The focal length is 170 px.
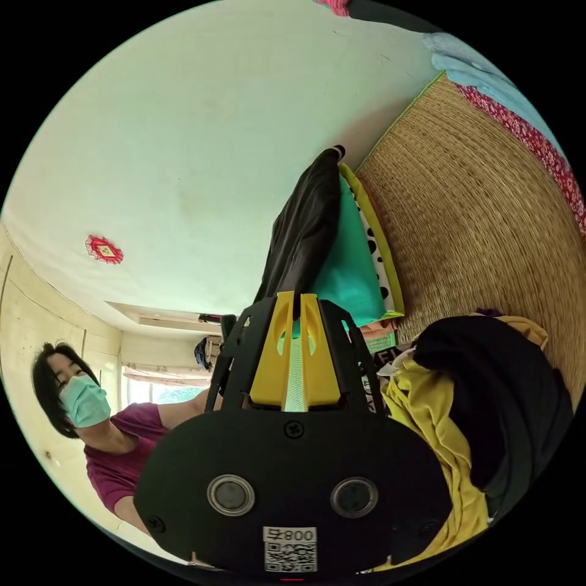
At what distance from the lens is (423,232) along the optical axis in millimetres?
162

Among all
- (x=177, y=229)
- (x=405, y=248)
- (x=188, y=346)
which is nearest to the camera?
(x=405, y=248)

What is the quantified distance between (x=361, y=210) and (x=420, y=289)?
0.127 m

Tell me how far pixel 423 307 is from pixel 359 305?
0.085 metres

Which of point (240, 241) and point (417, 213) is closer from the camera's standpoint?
point (417, 213)

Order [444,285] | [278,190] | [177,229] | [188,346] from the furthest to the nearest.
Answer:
[188,346] → [177,229] → [278,190] → [444,285]

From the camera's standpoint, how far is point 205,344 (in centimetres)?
231.0

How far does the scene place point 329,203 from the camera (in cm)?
18.1

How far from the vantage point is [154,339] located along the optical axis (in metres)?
2.600

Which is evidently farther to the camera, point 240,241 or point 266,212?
point 240,241

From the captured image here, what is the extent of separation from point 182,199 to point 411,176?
1.654 feet

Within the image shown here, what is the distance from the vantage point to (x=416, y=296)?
17.4cm

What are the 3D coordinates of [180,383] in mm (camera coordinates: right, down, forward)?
(-2033, 1565, 2483)

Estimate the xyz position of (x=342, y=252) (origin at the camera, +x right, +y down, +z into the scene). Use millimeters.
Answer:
(56, -50, 178)

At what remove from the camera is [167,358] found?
2585 millimetres

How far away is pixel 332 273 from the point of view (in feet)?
0.581

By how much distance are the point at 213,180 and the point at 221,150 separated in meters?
0.085

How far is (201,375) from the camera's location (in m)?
2.663

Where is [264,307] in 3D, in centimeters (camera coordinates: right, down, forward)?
(-1.6, 0.6, 10.1)

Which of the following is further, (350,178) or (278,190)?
(278,190)

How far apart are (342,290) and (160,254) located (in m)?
0.737

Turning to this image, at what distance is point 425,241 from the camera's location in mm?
162

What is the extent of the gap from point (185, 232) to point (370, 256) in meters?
0.566
